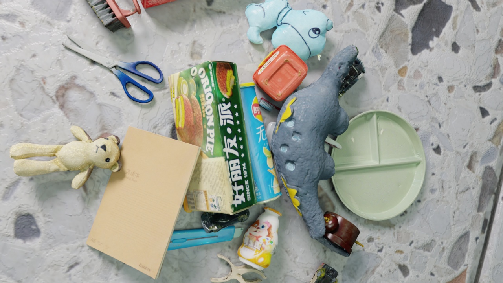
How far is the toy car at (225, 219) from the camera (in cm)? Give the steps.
Edge pixels: (201, 222), (247, 219)
Physical size ≈ 8.4 cm
Size in pixels = √((247 - 201)² + (222 - 219)²) = 46 px
Focal length ≈ 360 px
Depth = focal length × physical size / size in pixels = 360 × 8.4 / 46 = 65.7 cm
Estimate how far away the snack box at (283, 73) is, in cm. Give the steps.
Edge pixels: (297, 55), (263, 91)
Physical size ≈ 8.9 cm
Size in pixels = √((297 - 263)² + (91 - 55)²) = 50 px
Depth = focal length × physical size / size in pixels = 360 × 8.9 / 50 = 64.1 cm
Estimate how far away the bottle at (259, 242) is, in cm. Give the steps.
Edge pixels: (273, 209), (249, 265)
Physical size ≈ 11.3 cm
Size in pixels = √((273 - 249)² + (265 - 209)²) = 61 px
Depth = focal length × physical size / size in pixels = 360 × 11.3 / 61 = 66.7 cm
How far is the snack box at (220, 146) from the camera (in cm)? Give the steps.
Edge pixels: (202, 62), (220, 213)
Physical size ≈ 25.3 cm
Size in pixels = √((220 - 202)² + (213 - 62)²) = 152 px
Depth = focal length × physical size / size in pixels = 360 × 25.3 / 152 = 59.9 cm
